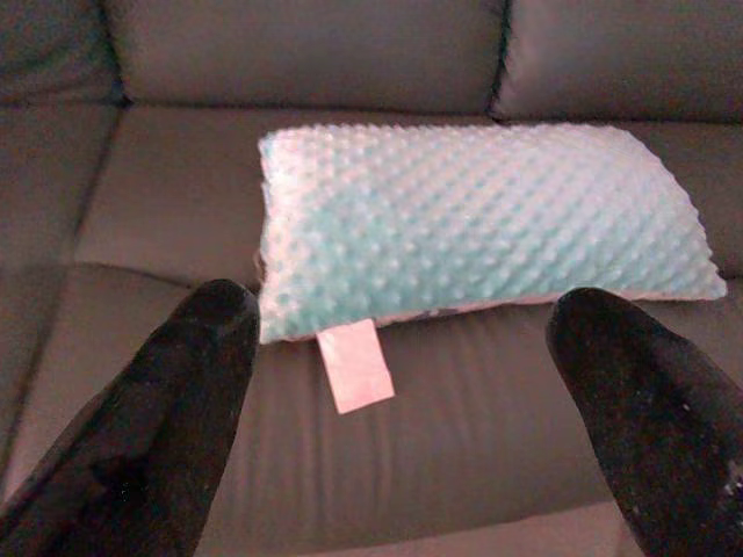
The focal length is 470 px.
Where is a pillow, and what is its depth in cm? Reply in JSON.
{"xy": [396, 223], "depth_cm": 38.9}
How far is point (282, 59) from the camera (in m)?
0.61
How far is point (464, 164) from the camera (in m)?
0.44
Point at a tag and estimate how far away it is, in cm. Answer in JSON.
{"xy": [356, 370], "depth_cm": 37.7}
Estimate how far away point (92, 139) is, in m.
0.57
